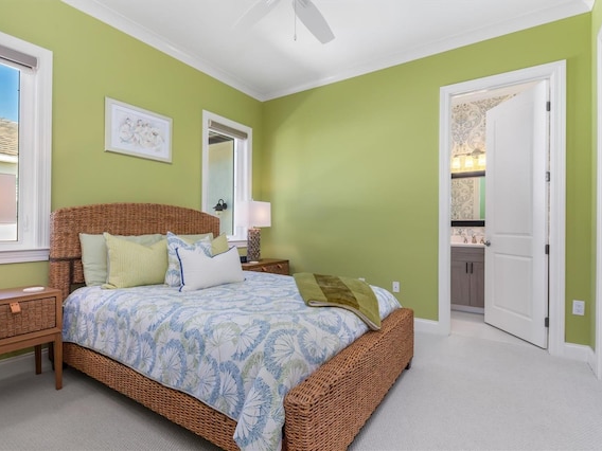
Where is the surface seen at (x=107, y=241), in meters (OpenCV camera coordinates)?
(-1.47, 0.13, 2.53)

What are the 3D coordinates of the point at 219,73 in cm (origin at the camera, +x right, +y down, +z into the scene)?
(-95, -178, 390)

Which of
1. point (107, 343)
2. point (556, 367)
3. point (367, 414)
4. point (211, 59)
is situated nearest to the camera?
point (367, 414)

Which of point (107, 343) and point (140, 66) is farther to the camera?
point (140, 66)

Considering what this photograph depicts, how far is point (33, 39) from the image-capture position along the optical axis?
2.45 meters

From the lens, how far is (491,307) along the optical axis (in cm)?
357

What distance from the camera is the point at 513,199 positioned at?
127 inches

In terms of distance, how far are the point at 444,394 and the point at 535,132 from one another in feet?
7.99

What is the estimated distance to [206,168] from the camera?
12.3 feet

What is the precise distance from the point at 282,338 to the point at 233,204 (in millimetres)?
3155

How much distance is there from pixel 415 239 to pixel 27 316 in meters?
3.18

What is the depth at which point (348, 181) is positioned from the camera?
12.7ft

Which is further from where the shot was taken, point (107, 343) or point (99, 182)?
point (99, 182)

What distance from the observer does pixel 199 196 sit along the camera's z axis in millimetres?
3697

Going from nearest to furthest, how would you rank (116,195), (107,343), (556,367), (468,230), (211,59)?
(107,343)
(556,367)
(116,195)
(211,59)
(468,230)

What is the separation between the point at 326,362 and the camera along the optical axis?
59.2 inches

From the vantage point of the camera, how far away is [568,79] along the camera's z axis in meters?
2.72

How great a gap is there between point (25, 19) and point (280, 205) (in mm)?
2907

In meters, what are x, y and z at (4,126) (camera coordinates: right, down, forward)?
(-2.14, -0.72, 2.42)

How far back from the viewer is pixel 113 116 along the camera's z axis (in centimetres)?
292

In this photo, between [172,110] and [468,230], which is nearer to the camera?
[172,110]

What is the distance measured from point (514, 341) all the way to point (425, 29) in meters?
3.04

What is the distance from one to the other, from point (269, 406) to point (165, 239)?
6.37 ft
